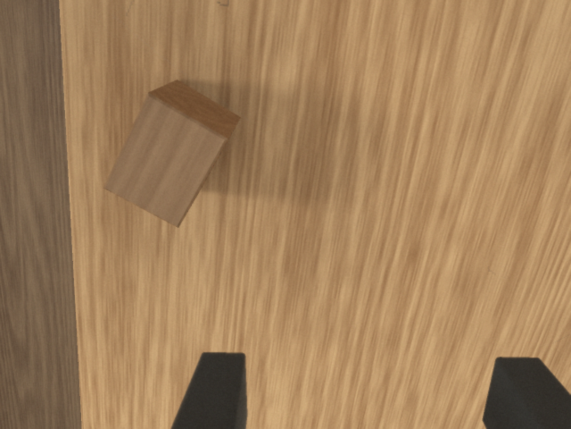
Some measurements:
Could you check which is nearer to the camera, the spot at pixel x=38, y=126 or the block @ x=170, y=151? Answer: The block @ x=170, y=151
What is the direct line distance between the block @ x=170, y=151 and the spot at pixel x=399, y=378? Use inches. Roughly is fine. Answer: 5 inches
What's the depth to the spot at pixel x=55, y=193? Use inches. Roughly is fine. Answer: 43 inches
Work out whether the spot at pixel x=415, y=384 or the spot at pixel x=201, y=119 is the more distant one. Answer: The spot at pixel x=415, y=384
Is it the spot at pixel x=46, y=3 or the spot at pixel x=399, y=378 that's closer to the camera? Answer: The spot at pixel x=399, y=378
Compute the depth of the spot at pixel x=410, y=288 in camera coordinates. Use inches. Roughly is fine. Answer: 7 inches
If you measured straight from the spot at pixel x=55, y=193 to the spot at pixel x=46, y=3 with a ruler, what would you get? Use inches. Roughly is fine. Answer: 16 inches
